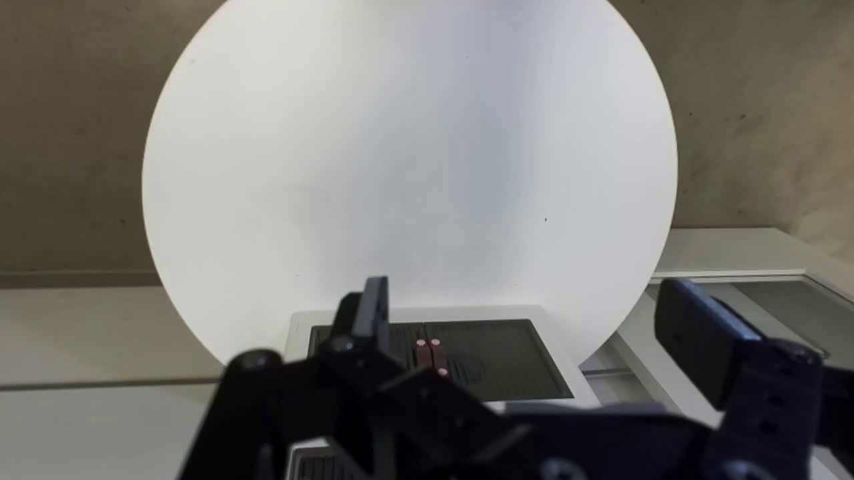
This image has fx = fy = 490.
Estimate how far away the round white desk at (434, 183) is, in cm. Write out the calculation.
Physical size ~ 91.1 cm
Edges: (144, 153), (673, 208)
Size in pixels = sqrt((673 - 144)**2 + (208 - 153)**2) = 532 px
Depth = focal length * physical size / size in pixels = 490 * 91.1 / 532 = 83.9 cm
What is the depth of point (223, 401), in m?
0.10
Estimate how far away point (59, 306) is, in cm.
136.6
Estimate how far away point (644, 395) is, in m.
1.09
